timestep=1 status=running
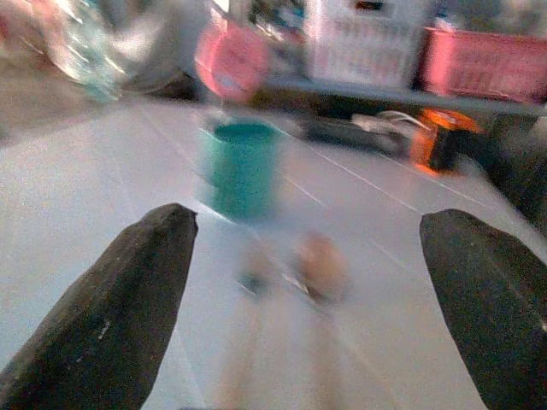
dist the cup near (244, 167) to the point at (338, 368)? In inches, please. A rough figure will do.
I get 8 in.
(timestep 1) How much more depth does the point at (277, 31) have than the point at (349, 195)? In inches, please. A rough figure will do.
Roughly 15 in farther from the camera.
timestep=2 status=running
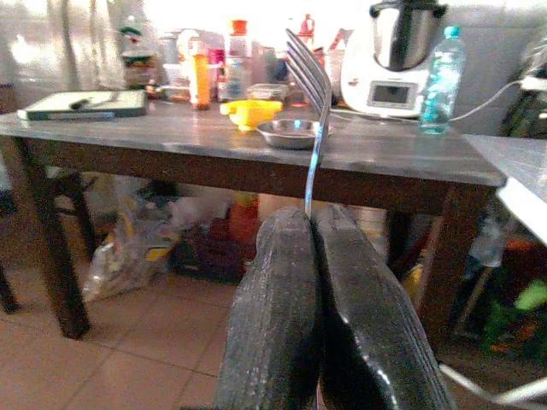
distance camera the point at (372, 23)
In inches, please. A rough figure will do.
About 37 in.
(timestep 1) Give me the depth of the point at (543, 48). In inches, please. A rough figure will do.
25 in.
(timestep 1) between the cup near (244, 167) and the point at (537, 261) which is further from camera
The cup near (244, 167) is deeper.
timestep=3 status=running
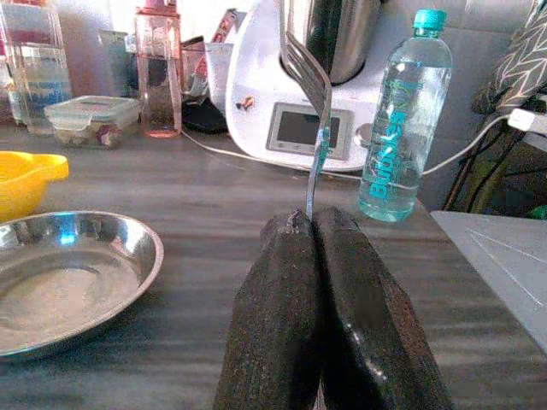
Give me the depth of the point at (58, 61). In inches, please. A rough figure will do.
It's about 23 in away.
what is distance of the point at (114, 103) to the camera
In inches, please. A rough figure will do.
I'd estimate 23 in.
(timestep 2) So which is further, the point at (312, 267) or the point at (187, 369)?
The point at (187, 369) is farther.
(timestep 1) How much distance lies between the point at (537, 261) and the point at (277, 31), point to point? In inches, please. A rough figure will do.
I get 33 in.
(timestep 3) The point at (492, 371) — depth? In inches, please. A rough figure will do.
Depth: 9 in.
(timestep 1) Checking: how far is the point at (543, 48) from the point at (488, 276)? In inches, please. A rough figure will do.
Around 31 in.
